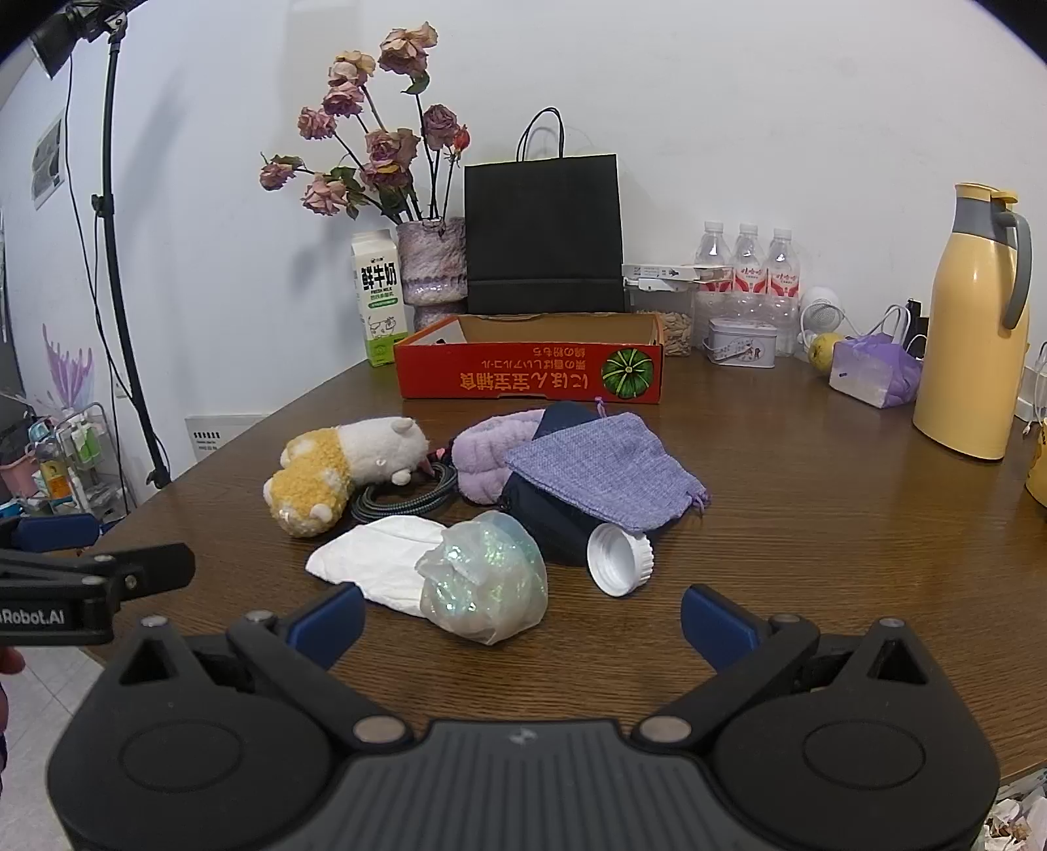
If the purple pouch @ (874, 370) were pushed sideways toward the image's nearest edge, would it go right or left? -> Right
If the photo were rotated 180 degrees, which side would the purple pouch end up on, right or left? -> Left
